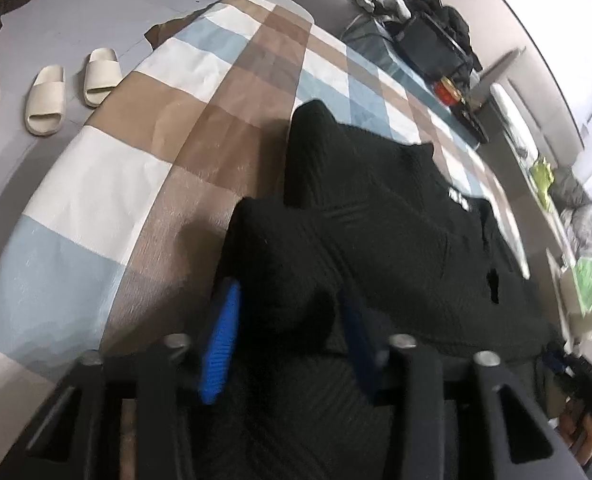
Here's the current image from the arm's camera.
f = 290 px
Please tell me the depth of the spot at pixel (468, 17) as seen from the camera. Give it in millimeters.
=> Approx. 1685 mm
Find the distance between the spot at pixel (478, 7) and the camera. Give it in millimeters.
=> Approx. 1575 mm
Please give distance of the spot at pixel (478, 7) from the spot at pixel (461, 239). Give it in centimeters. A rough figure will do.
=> Approx. 273 cm
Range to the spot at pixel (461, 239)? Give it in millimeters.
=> Approx. 285 mm
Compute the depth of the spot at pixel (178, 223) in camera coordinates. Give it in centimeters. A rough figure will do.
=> Approx. 14 cm
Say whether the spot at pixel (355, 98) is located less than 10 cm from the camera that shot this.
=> Nope
